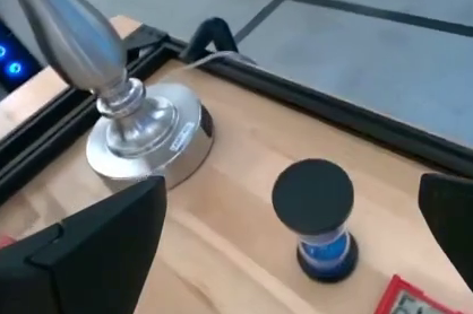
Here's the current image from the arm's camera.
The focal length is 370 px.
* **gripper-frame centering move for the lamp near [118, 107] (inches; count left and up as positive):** 5.6, -1.7
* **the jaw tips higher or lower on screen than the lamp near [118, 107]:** lower
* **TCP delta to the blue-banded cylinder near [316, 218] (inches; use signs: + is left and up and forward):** -0.7, -2.3, 2.9
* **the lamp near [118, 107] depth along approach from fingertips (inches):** 8.7
